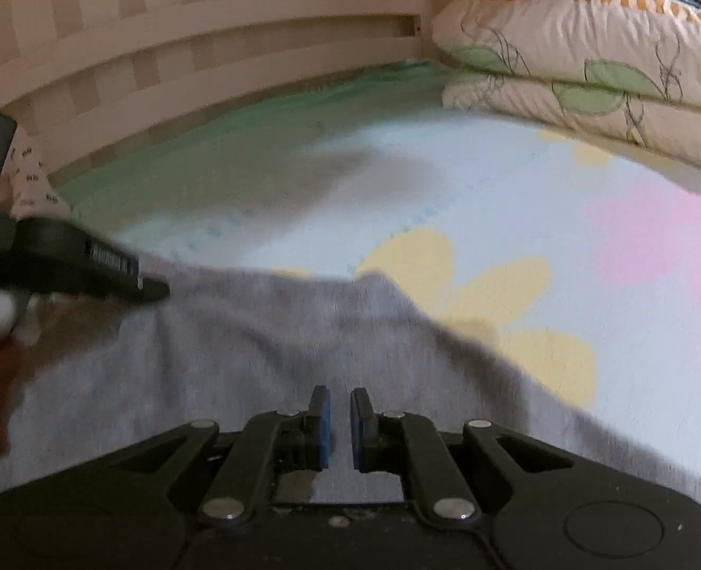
Question: If you measured straight from the spot at pixel (443, 381) to the spot at pixel (317, 419) with a ruler, what would you get? Use centimetres.
Answer: 10.3 centimetres.

Question: What's the z-distance of the spot at pixel (455, 115) from the camera? Use centimetres.
Answer: 62.8 centimetres.

Question: How far is the pale slatted bed rail at pixel (225, 50) away from the spot at pixel (455, 115)? Use centimetres.
Answer: 46.4 centimetres.

Question: Say the depth of the spot at pixel (469, 287). Use centimetres.
Answer: 27.2 centimetres.

Question: farther from camera: the spot at pixel (539, 15) or the pale slatted bed rail at pixel (225, 50)?
Answer: The pale slatted bed rail at pixel (225, 50).

Question: For this image, determine the depth of the spot at pixel (604, 113). Use centimetres.
Answer: 49.1 centimetres.

